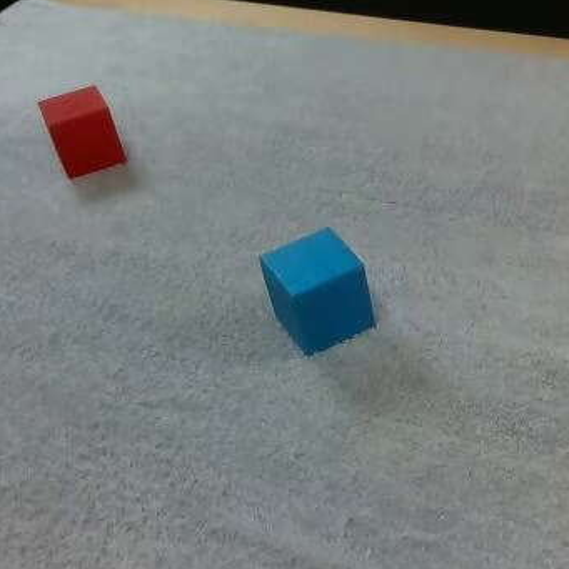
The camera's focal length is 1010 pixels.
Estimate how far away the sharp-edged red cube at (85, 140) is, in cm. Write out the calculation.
True size ≈ 5.2 cm
Edges: (68, 92), (96, 169)
Size in pixels = √((96 − 68)² + (169 − 92)²) = 82 px
Depth = focal length × true size / size in pixels = 1010 × 5.2 / 82 = 64.0 cm
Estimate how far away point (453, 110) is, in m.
0.678
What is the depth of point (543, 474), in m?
0.431
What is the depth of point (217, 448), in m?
0.467
